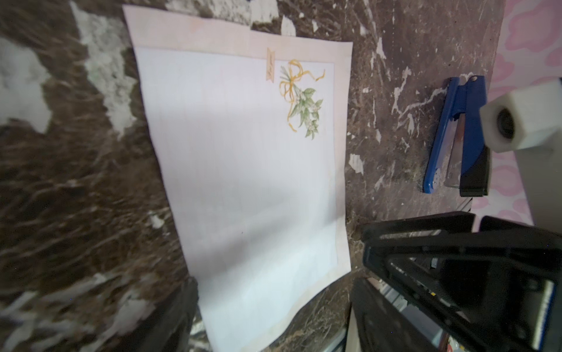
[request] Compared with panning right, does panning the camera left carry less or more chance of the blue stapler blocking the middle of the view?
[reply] less
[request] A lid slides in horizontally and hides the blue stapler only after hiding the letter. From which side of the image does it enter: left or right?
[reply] left
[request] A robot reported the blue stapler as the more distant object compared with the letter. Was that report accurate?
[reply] yes
